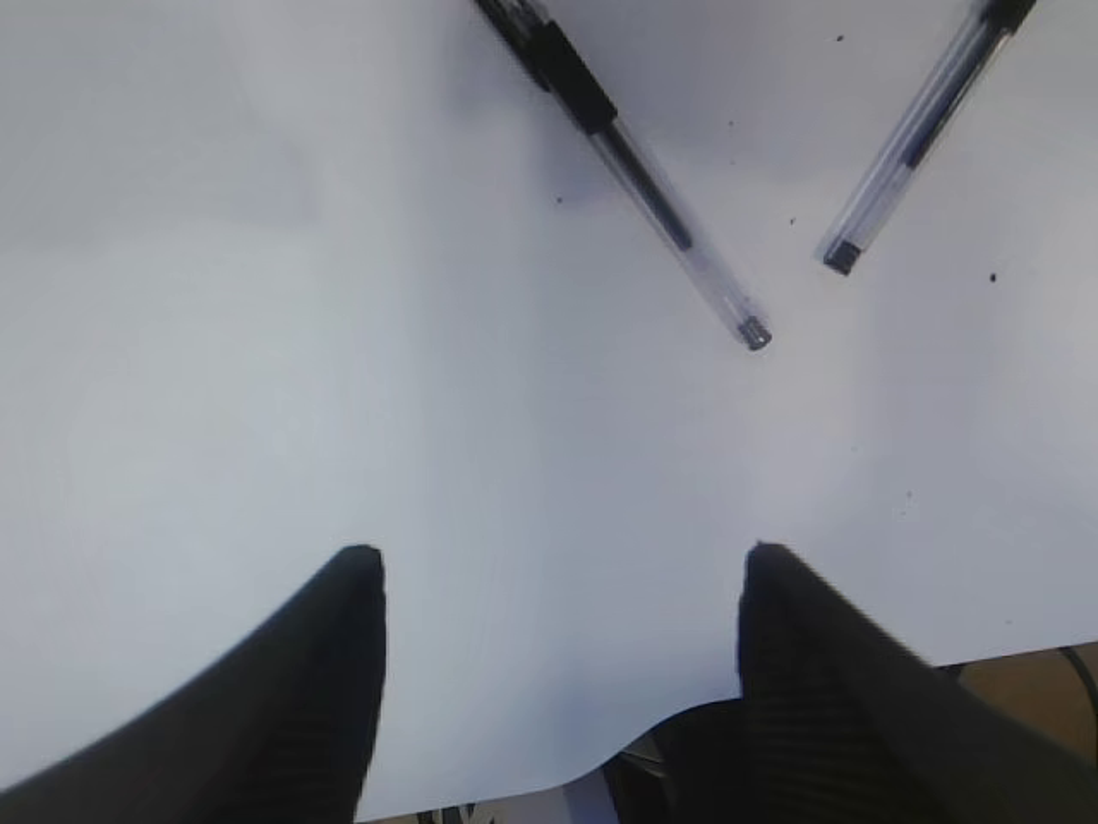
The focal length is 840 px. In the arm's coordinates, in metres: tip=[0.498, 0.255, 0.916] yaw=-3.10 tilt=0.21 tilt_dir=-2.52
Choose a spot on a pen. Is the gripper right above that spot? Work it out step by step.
Pen: at (985, 33)
Spot straight below the gripper: (476, 374)
Error right in the picture ~ 0.151 m
Error up in the picture ~ 0.100 m
Picture right, in the arm's axes = (cos(yaw), sin(yaw)) = (cos(-3.10), sin(-3.10)) = (-0.999, -0.042)
Picture up, in the arm's axes = (-sin(yaw), cos(yaw)) = (0.042, -0.999)
Move = error right * picture right + error up * picture up = 0.151 * (-0.999, -0.042) + 0.100 * (0.042, -0.999) = (-0.147, -0.106) m
Target = tip + move = (0.498, 0.255) + (-0.147, -0.106) = (0.351, 0.149) m
Length of the move = sqrt((-0.147)**2 + (-0.106)**2) = 0.181 m
Lined up (within 0.02 m)? 0.181 >= 0.02, so no
